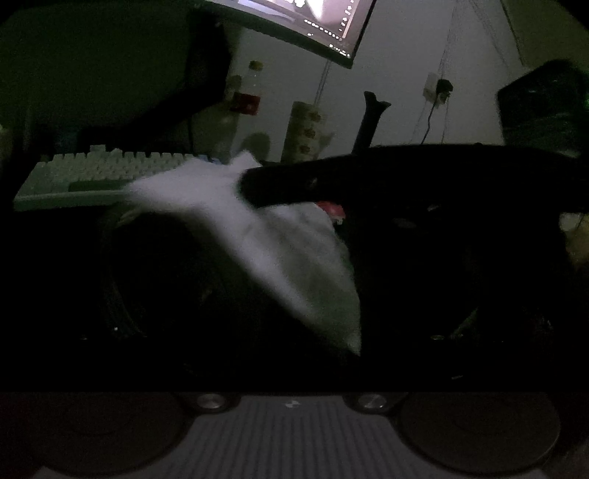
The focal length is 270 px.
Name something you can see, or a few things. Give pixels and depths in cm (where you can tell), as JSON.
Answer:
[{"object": "white cloth", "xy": [279, 250]}, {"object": "lit monitor", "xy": [317, 22], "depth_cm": 30.7}, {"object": "patterned cup", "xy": [306, 129], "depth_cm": 54.0}, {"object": "dark round container", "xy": [155, 294]}, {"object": "white keyboard", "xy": [99, 172], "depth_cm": 27.1}]

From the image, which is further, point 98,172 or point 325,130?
point 325,130

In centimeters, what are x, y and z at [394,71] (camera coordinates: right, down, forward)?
(36.0, -63.2, 75.3)

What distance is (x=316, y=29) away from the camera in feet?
1.031

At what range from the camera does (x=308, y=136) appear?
1.799 ft

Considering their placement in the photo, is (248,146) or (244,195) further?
(248,146)

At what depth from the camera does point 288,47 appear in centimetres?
54.1

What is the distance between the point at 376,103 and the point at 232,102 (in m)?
0.356

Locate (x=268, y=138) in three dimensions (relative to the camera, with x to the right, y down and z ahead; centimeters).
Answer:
(-6.0, -30.0, 67.5)

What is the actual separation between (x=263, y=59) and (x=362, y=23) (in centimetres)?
27.9

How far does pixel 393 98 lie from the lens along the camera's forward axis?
82.0 centimetres

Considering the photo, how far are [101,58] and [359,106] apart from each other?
0.736m

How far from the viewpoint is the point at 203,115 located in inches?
20.90

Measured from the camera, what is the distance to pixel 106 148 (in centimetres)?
35.7

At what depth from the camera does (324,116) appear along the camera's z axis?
0.540 metres

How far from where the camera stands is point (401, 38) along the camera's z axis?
0.680m

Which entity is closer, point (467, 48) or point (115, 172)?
point (115, 172)

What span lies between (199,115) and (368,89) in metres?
0.547
